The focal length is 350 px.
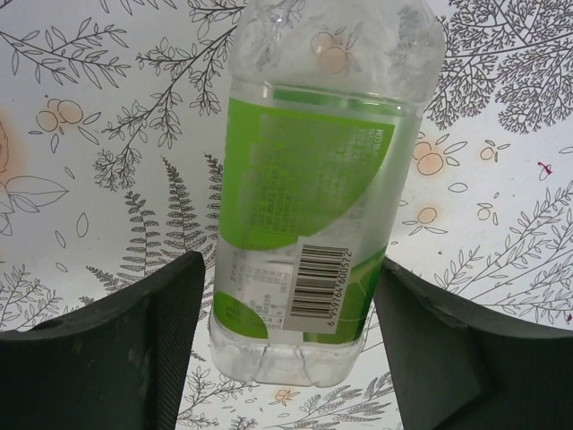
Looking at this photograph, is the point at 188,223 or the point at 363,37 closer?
the point at 363,37

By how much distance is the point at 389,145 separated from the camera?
91 mm

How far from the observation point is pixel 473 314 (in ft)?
0.267

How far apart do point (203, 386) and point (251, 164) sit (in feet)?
0.522

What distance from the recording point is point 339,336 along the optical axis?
111 mm

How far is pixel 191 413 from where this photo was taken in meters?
0.208

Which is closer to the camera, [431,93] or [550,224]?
[431,93]

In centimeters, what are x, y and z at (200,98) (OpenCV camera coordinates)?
(-3.2, -4.6, 13.8)

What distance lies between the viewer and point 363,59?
0.133m

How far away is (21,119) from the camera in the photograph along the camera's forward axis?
139 mm

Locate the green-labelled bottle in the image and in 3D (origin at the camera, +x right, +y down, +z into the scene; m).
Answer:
(304, 224), at (0.006, 0.002, 0.096)

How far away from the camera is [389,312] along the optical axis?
119mm

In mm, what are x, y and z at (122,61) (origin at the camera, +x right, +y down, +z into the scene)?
(-61, -58, 132)

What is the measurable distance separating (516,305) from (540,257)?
1.16 inches

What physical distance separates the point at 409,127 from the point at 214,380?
0.173 m

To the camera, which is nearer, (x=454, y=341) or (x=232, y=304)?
(x=454, y=341)

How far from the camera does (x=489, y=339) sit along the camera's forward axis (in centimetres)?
6.0
